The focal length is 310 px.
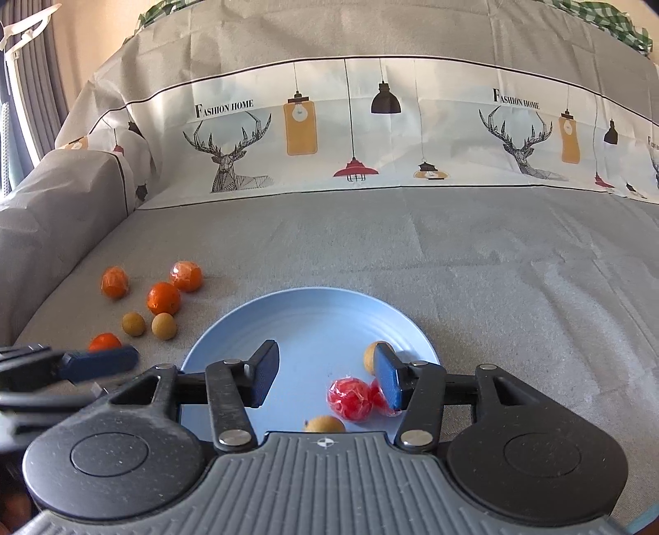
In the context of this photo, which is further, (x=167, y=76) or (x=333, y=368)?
(x=167, y=76)

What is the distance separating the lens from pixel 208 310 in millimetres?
309

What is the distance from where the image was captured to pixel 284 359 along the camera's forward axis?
0.25m

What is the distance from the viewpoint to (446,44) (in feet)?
1.46

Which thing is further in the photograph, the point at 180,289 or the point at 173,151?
the point at 173,151

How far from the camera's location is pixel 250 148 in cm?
56.7

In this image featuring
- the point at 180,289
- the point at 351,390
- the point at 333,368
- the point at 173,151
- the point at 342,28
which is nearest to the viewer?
the point at 351,390

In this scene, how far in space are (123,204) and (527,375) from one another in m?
0.65

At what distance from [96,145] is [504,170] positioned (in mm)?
823

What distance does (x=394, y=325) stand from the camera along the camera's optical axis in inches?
9.77

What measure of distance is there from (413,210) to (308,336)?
258 mm

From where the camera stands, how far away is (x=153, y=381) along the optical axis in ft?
0.25

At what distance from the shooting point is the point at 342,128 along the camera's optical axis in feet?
1.77

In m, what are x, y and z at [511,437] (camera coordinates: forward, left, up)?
(0.050, -0.039, -0.034)

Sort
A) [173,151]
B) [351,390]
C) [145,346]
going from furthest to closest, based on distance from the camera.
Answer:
[173,151] > [145,346] > [351,390]

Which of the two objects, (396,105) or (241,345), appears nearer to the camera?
(241,345)

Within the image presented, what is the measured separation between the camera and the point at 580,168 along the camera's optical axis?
1.652 ft

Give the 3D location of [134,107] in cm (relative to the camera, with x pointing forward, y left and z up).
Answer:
(50.3, 42.3, 37.1)

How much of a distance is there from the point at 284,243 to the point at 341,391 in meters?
0.24

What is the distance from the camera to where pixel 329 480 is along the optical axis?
0.04 meters

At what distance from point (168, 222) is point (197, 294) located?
0.709 feet

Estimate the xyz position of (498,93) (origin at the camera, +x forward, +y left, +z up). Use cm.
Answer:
(47.6, -35.0, 37.4)

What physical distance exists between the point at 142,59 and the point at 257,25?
0.28 metres
